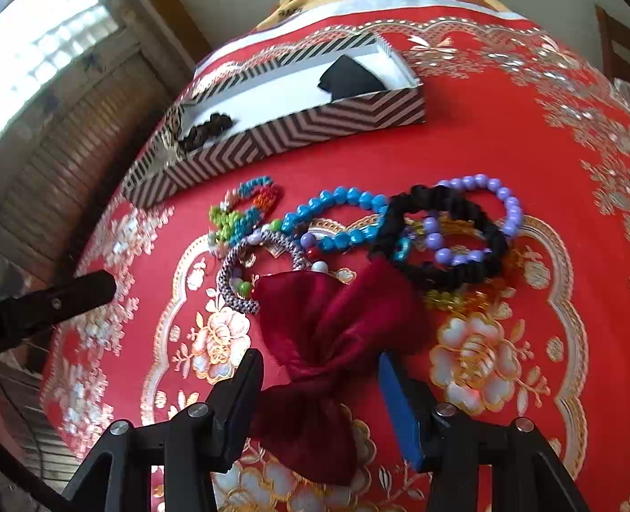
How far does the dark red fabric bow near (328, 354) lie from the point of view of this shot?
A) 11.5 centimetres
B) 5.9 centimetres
A
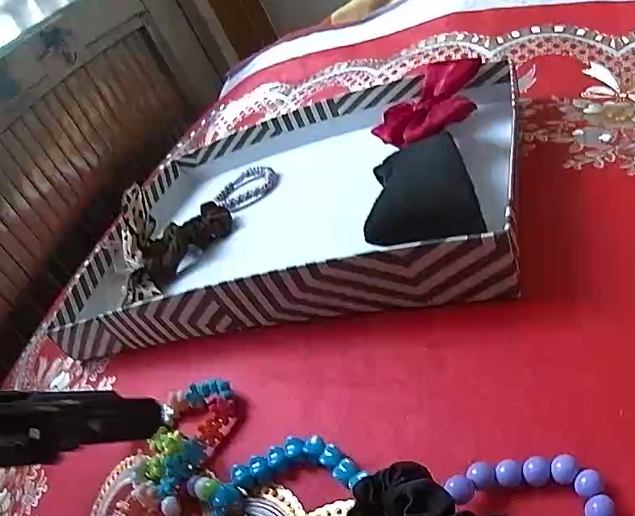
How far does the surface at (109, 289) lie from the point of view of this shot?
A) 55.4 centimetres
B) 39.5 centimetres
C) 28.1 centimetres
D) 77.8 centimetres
B
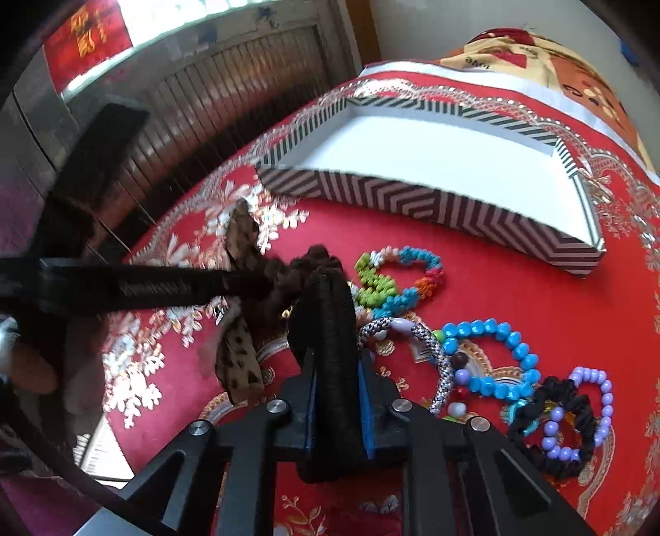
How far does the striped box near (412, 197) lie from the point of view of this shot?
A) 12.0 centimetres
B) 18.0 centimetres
B
